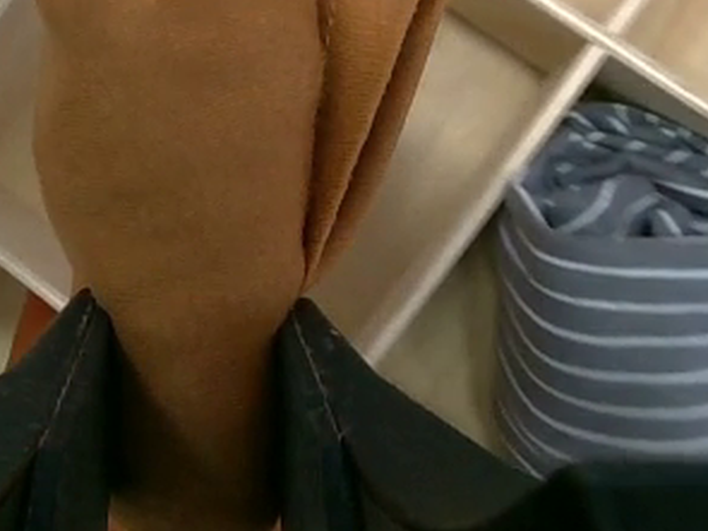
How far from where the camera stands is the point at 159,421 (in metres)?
0.123

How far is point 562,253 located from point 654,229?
23mm

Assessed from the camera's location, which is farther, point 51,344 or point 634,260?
point 634,260

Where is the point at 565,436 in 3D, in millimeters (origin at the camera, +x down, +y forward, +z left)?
(33, 198, -40)

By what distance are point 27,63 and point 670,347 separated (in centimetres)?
15.6

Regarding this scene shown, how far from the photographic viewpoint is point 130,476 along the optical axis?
126 millimetres

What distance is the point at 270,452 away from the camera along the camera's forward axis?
129 millimetres

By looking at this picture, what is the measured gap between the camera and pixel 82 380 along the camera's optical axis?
102mm

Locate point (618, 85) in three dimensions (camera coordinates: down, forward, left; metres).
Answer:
(-0.038, 0.208, -0.055)

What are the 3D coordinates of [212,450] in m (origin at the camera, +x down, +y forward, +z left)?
(0.024, 0.124, 0.019)

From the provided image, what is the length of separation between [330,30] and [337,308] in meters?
0.116

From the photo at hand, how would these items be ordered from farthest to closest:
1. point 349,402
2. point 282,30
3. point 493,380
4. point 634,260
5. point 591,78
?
point 493,380, point 591,78, point 634,260, point 282,30, point 349,402

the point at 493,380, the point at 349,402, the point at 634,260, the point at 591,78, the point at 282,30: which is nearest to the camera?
the point at 349,402

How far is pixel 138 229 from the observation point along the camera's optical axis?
0.119 meters

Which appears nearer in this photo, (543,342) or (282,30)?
(282,30)

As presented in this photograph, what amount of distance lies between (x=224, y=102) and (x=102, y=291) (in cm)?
3.0

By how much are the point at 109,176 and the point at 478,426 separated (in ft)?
0.482

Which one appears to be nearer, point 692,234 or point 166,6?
point 166,6

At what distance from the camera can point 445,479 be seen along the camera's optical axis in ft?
0.256

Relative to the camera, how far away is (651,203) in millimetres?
200

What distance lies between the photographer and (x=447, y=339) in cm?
24.1

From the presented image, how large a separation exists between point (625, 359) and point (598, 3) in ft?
0.309

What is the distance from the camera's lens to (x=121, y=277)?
0.396 ft
